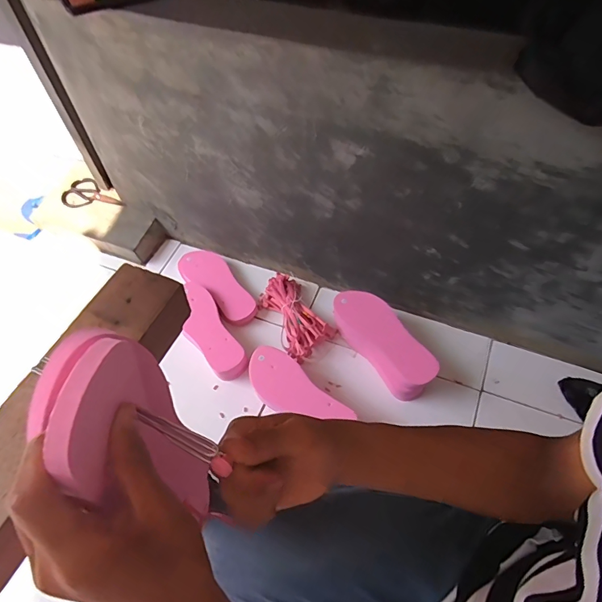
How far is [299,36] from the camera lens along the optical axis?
684 millimetres

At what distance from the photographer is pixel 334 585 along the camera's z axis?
0.407 meters

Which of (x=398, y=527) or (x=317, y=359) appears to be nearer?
(x=398, y=527)

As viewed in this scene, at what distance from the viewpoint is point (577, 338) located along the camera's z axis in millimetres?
789

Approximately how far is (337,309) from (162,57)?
534 mm

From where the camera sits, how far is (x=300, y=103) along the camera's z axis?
26.05 inches

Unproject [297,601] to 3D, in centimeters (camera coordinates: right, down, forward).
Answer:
(-0.3, 30.3, 41.0)

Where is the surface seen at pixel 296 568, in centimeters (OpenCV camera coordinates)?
(-0.5, 26.6, 40.4)

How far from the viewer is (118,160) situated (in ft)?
3.089

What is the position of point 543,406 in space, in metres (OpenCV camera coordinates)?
(0.461, 0.201, 0.790)

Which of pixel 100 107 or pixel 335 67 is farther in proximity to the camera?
pixel 100 107

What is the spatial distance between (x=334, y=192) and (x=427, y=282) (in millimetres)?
263

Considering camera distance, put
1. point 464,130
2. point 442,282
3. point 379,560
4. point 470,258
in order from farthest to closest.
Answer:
point 442,282, point 470,258, point 464,130, point 379,560

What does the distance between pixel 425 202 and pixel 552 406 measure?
1.507 feet

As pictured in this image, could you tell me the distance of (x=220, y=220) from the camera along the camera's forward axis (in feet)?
3.155

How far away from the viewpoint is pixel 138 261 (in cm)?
104.6

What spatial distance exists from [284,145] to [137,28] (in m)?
0.285

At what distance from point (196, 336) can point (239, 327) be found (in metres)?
0.112

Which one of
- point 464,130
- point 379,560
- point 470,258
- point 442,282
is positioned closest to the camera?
point 379,560

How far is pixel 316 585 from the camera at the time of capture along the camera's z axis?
1.329 feet

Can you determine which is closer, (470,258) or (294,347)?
(470,258)

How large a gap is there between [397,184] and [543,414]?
0.511 metres

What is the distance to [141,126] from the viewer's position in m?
0.831
